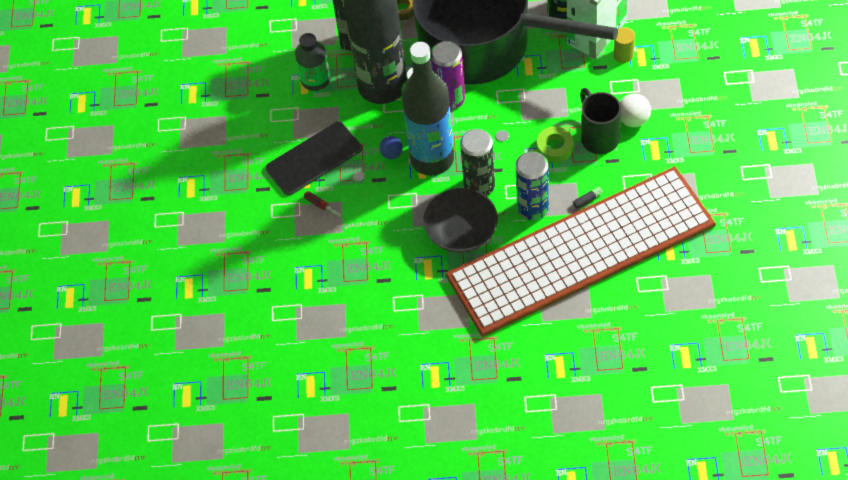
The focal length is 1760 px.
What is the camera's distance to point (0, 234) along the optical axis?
2986 millimetres

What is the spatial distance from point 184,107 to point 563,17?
68.9 centimetres

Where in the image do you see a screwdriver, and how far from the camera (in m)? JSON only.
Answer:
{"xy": [320, 203], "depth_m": 2.956}

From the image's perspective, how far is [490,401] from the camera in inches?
108.64

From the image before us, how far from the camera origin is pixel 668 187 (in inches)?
115.12

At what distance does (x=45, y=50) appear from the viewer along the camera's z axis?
318.7 centimetres

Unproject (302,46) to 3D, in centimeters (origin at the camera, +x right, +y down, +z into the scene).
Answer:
(-20.8, -33.2, 301.4)

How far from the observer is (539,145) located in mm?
2983

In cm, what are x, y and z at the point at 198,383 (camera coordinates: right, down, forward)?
(-36.1, 23.0, 281.1)

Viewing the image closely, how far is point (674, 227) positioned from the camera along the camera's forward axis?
2886 millimetres

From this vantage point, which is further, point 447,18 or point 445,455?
point 447,18

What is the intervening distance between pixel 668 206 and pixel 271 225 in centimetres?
66.4

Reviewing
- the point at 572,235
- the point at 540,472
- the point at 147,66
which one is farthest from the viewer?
the point at 147,66

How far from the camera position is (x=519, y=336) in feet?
9.239

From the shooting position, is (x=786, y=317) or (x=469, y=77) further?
(x=469, y=77)

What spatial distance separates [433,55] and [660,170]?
1.407ft

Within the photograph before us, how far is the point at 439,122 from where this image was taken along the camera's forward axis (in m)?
2.866

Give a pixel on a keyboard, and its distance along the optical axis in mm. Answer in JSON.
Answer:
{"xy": [579, 251], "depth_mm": 2871}

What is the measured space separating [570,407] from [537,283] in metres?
0.222
